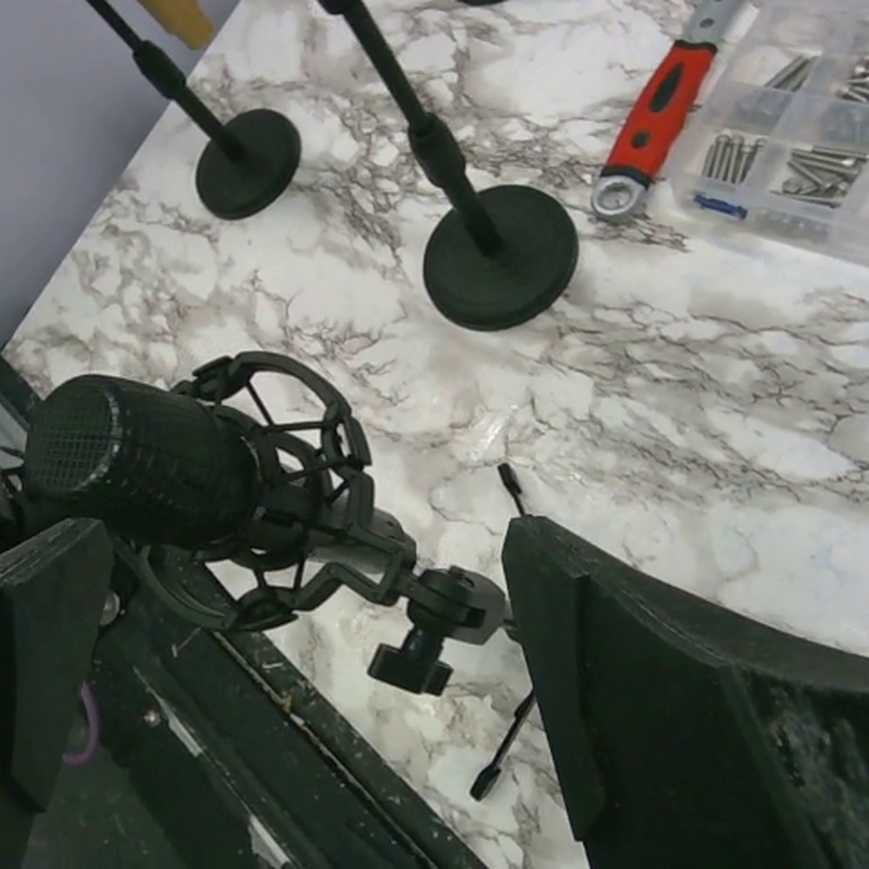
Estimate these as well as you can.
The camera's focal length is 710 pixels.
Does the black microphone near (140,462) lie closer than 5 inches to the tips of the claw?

Yes

